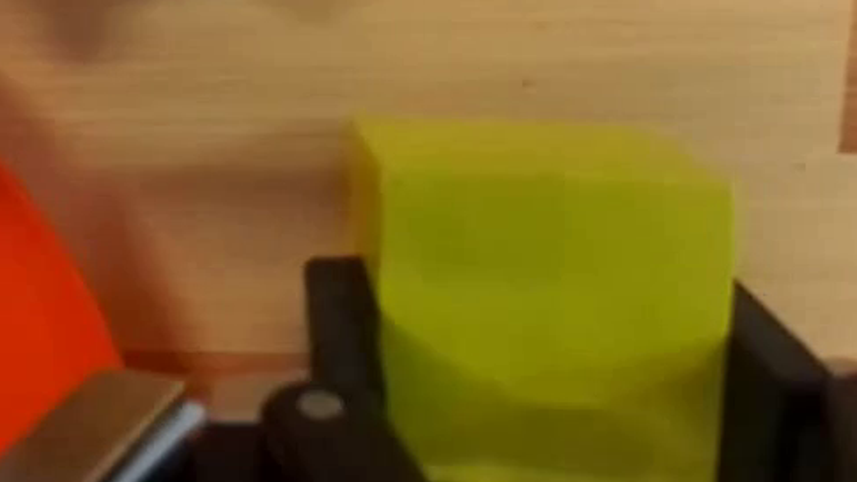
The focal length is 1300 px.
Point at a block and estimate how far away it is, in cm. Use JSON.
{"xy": [542, 229], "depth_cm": 14.6}
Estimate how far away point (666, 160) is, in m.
0.158
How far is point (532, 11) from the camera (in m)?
0.188
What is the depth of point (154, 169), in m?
0.200
